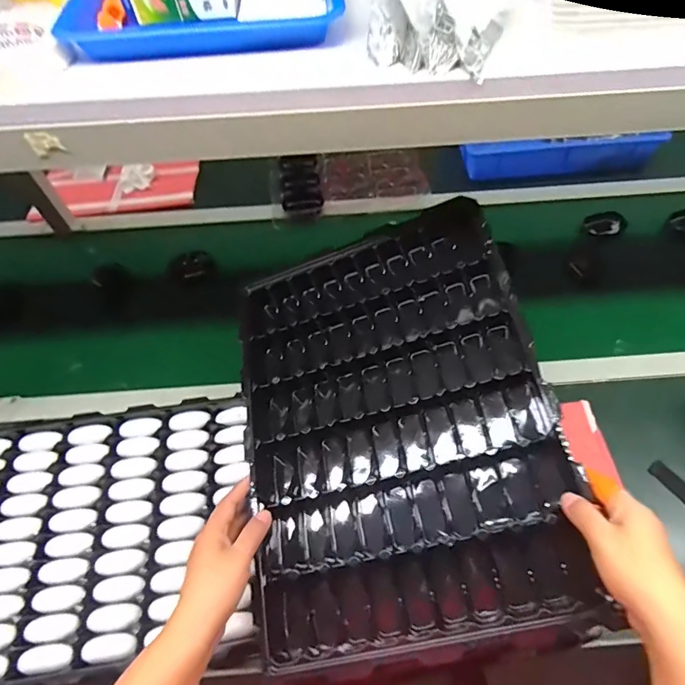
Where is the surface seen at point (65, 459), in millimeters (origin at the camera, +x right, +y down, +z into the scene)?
(-392, 168, 687)

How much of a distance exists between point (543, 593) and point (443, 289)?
33.6 cm

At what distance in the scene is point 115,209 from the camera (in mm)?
1058

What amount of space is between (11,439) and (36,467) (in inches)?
3.12

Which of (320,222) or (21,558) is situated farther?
(320,222)

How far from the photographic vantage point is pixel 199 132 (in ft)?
2.003

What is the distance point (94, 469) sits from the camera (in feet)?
2.202

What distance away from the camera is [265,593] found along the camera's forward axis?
45.7cm

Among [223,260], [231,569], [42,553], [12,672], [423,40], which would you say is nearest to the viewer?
[423,40]

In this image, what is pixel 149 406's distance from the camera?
71.6cm

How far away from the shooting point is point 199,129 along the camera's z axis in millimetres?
604

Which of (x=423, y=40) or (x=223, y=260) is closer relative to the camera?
(x=423, y=40)

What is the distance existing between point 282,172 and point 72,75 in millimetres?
561

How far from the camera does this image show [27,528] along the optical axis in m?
0.635

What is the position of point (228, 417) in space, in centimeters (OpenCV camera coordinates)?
(-17.3, 11.8, 72.7)

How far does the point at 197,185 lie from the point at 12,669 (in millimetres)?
897

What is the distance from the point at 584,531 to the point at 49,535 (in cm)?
64.7

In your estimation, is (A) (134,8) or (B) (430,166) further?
(B) (430,166)

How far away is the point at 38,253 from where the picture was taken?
0.995 metres

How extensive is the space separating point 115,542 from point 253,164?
31.30 inches

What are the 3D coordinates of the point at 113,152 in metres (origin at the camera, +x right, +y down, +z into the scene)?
(-0.251, -0.210, 0.535)

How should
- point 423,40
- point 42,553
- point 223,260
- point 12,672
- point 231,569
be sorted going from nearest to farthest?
point 423,40 → point 231,569 → point 12,672 → point 42,553 → point 223,260

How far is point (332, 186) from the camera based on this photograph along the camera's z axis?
1019mm
